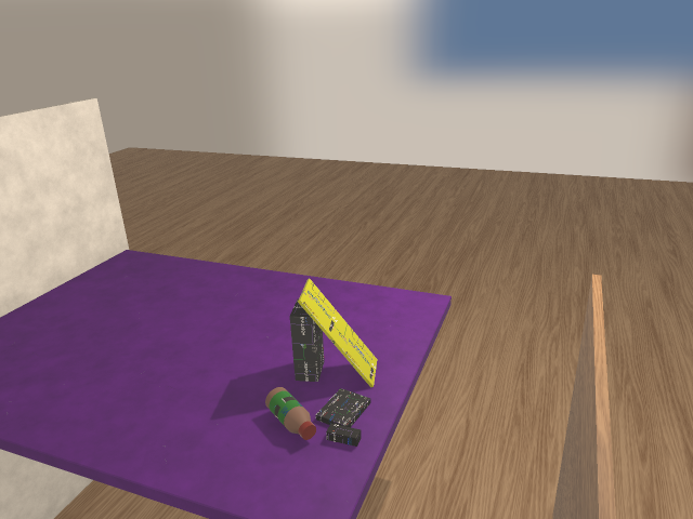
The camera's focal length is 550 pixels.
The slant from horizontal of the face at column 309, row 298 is 54 deg.
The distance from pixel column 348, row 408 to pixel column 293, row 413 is 11.4 cm.
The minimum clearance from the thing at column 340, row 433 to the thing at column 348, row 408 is 0.7 cm.
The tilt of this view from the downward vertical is 66 deg.
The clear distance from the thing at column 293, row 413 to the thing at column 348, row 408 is 1.9 cm.
